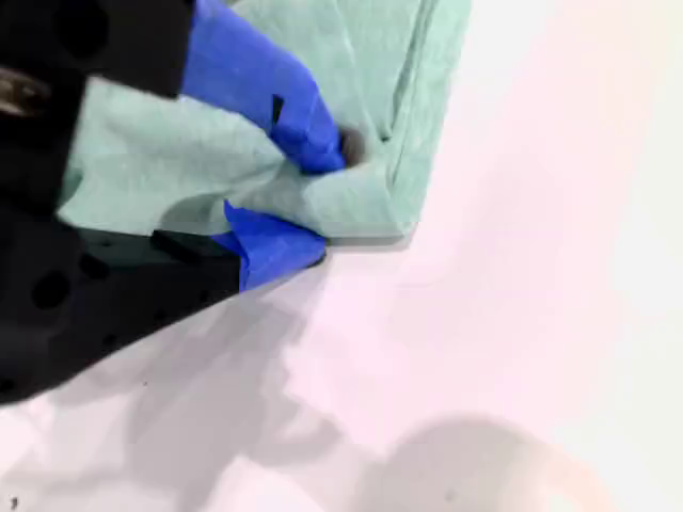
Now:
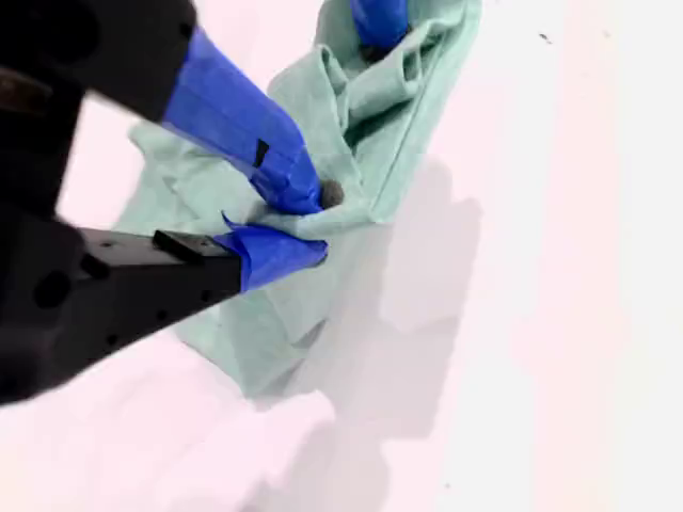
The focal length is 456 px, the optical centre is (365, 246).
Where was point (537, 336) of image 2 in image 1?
[405, 357]
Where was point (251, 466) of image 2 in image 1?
[17, 441]
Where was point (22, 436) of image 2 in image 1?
out of view
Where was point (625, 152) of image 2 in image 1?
[621, 98]
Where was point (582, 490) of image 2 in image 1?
out of view
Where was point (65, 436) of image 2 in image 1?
out of view
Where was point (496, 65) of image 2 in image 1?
out of view
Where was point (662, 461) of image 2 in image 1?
out of view
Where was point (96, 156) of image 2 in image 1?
out of view
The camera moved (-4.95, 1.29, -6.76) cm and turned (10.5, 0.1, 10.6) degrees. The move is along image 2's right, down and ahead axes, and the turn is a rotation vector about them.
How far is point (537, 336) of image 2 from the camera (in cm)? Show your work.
Match in image 1: (405, 357)
Lens distortion: too large to triangulate
Depth: about 18.3 cm
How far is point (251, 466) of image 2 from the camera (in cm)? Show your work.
Match in image 1: (17, 441)
Lens distortion: too large to triangulate
Depth: about 21.1 cm
